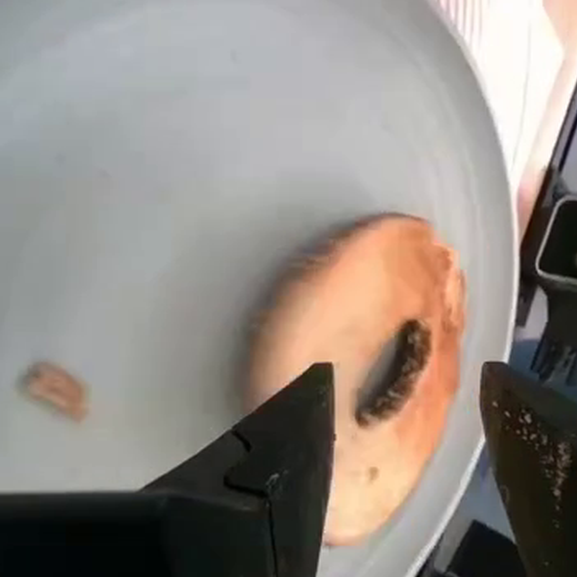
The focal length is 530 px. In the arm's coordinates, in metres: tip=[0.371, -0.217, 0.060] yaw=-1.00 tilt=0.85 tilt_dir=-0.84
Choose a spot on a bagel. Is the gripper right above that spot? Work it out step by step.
Bagel: at (355, 372)
Going straight down, the gripper lands at: (280, 346)
Gap right in the image: about 0.025 m
Gap up in the image: about -0.013 m
Image right, in the arm's axes = (cos(yaw), sin(yaw)) = (cos(-1.00), sin(-1.00)) = (0.540, -0.841)
Image up, in the arm's axes = (-sin(yaw), cos(yaw)) = (0.841, 0.540)
Move = gap right * image right + gap up * image up = 0.025 * (0.540, -0.841) + (-0.013) * (0.841, 0.540) = (0.003, -0.028) m
Goal = tip + move = (0.371, -0.217) + (0.003, -0.028) = (0.374, -0.245) m
Distance to move = sqrt(0.003^2 + (-0.028)^2) = 0.028 m
Lined up (within 0.02 m)? 0.028 >= 0.02, so no
